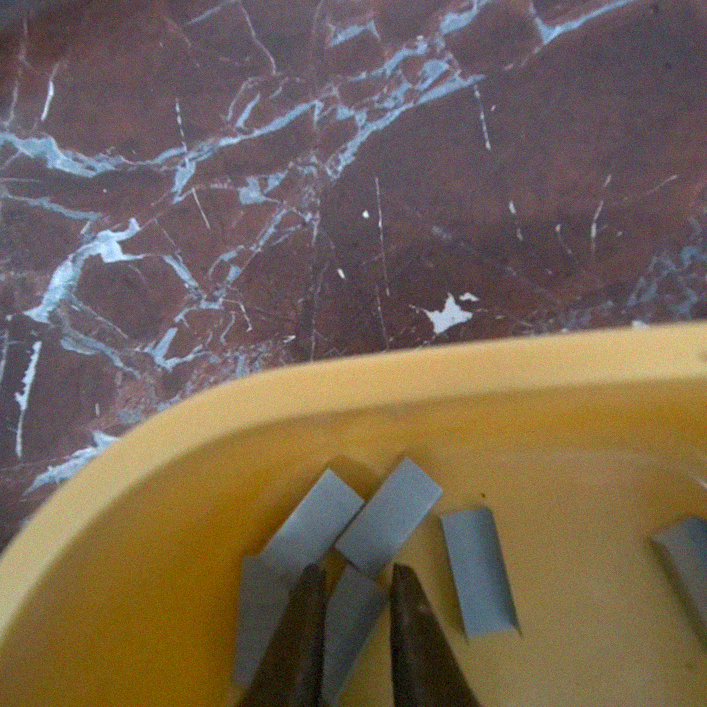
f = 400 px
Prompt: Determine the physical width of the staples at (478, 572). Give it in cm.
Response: 1.3 cm

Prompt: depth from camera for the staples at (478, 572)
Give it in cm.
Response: 9.8 cm

